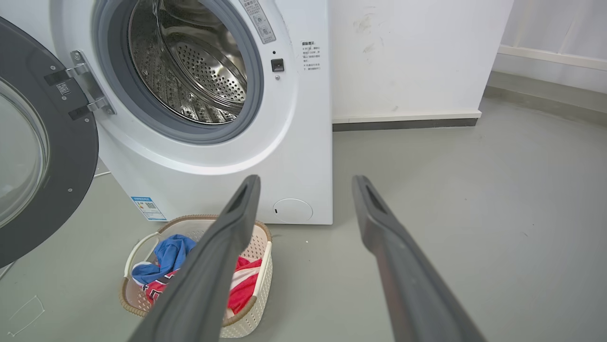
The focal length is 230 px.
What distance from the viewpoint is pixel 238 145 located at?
55.5 centimetres

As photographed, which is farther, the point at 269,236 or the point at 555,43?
the point at 555,43

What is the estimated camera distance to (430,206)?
2.451ft

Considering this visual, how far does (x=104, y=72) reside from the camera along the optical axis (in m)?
0.478

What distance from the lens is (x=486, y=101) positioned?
1238 millimetres

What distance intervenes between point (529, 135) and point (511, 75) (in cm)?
56.0

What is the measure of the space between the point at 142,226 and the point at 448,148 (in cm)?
121.0

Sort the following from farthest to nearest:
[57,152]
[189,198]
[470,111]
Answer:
1. [470,111]
2. [189,198]
3. [57,152]

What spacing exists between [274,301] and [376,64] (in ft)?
3.002

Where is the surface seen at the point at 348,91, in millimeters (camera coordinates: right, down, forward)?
(211, -342, 1025)

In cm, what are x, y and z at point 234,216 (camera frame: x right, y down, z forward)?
(-2.4, 1.7, 8.7)

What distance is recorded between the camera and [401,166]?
91.0cm

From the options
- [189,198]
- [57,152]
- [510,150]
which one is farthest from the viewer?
[510,150]

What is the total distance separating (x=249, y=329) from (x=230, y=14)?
23.62 inches

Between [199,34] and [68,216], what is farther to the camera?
[199,34]

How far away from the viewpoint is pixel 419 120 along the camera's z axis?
3.555ft

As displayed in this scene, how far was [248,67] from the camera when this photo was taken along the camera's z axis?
1.438 ft

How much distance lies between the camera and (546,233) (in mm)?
625

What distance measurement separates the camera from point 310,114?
46.8 centimetres

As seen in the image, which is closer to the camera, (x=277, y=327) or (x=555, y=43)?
(x=277, y=327)

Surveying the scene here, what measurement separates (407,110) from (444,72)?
0.202 metres

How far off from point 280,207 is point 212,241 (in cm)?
58.9

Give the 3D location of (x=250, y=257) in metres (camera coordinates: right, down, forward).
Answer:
(-0.138, 0.242, 0.650)
